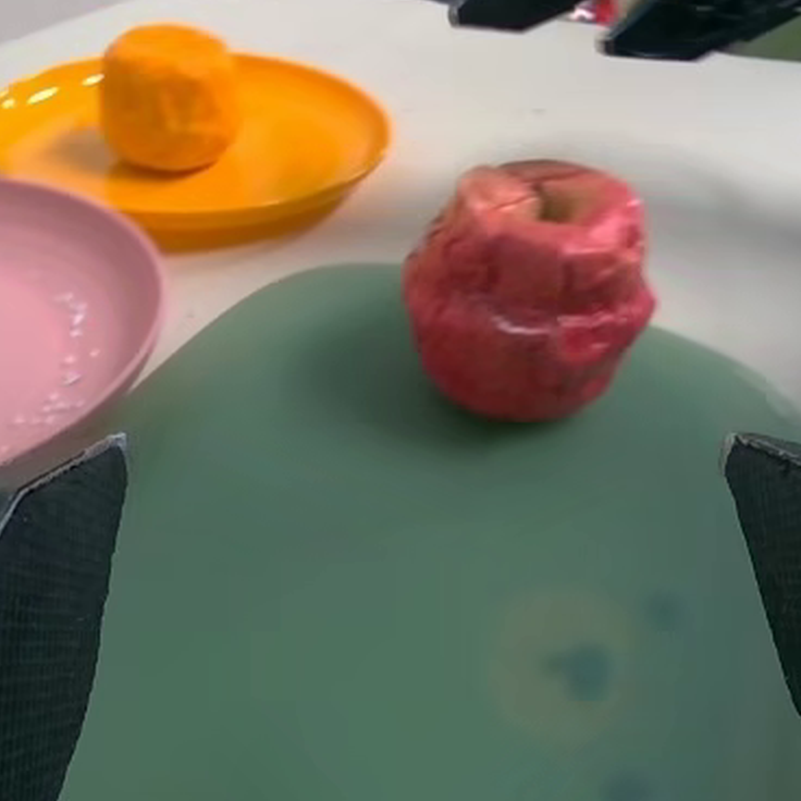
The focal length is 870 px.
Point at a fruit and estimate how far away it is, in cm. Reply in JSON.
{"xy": [530, 301], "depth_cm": 23.6}
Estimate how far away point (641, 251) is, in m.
0.25
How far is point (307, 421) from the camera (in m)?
0.27
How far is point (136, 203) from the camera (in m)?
0.38
